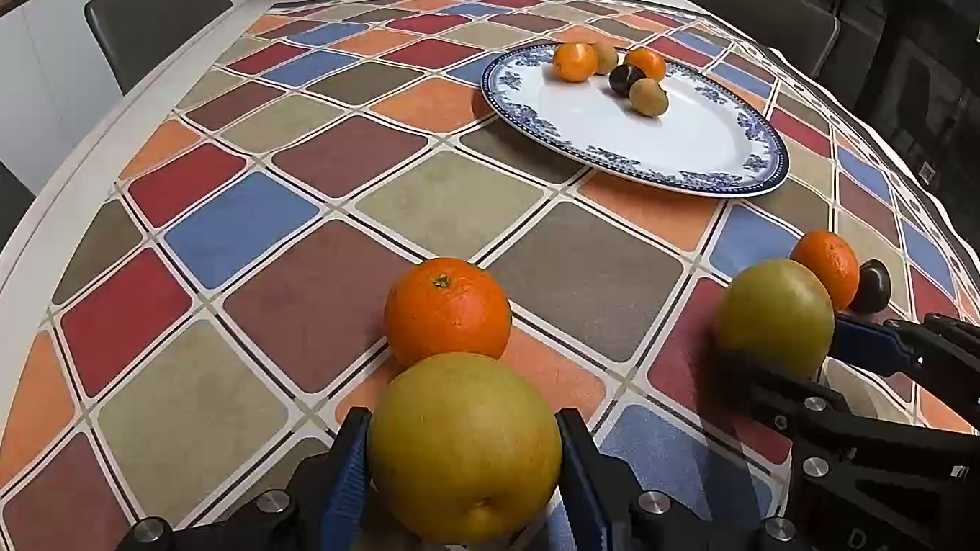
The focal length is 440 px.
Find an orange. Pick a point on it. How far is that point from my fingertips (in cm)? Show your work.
Where the fingertips would meet: pixel (462, 422), depth ~ 13.1 cm
Orange: pixel (447, 311), depth ~ 12.7 cm
Ahead = object depth - fingertip depth = 12.7 - 13.1 = -0.4 cm
Right of the fingertips ~ -0.4 cm
Down from the fingertips ~ -3.4 cm
Total distance = sqrt(ahead**2 + right**2 + down**2) = sqrt((-0.4)**2 + (-0.4)**2 + (-3.4)**2) = 3.4 cm
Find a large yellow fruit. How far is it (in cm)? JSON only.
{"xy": [465, 466], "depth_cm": 8.4}
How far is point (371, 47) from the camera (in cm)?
34.6
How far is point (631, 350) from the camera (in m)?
0.154
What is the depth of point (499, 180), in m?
0.214
